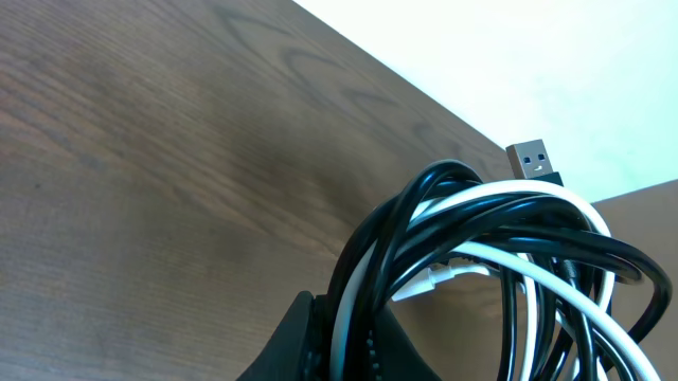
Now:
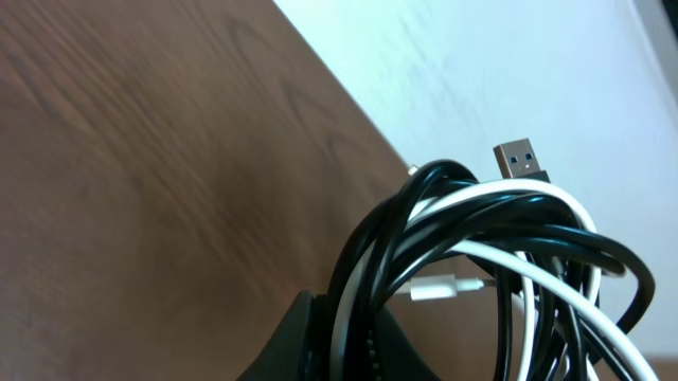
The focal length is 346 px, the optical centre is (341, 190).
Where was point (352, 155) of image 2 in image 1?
[316, 66]
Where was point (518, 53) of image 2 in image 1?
out of view
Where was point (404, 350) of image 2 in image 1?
on the gripper
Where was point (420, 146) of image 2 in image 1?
[386, 34]
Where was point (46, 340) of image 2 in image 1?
[63, 331]
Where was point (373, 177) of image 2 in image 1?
[346, 83]
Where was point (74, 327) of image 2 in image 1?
[86, 313]
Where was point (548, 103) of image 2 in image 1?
out of view
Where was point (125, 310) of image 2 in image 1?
[130, 285]
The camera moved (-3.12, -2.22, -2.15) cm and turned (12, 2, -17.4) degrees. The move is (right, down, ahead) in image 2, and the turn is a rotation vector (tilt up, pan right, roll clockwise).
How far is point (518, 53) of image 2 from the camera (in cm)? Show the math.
Same point in image 1: out of view, so can't triangulate
Estimated depth ≈ 43.8 cm
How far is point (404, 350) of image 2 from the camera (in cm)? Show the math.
Same point in image 1: it moves with the camera, so can't triangulate
Estimated depth ≈ 6.4 cm
